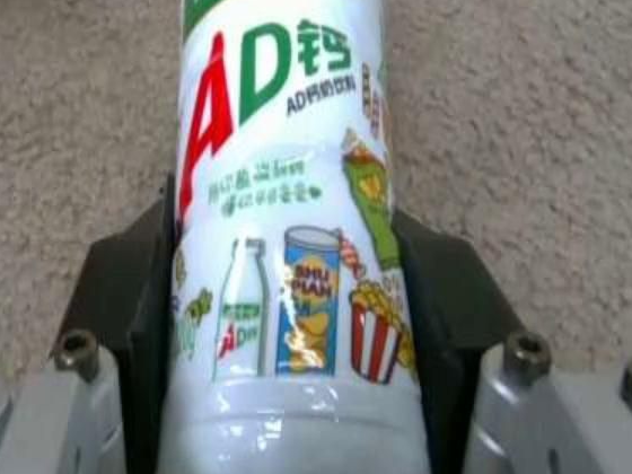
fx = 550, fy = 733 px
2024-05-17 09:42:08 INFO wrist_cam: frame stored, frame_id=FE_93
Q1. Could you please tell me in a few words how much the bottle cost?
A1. Sorry, the photo can't show that.

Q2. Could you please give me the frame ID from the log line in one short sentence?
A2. The frame ID is FE_93.

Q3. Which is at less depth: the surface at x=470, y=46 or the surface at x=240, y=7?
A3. the surface at x=240, y=7

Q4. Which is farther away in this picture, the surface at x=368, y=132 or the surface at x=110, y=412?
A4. the surface at x=368, y=132

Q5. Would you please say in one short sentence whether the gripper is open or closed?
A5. The gripper is closed around the bottle.

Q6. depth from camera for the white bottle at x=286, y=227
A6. 9.5 centimeters

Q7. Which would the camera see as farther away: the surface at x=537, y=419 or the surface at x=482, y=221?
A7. the surface at x=482, y=221

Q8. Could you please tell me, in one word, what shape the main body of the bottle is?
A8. Cylindrical

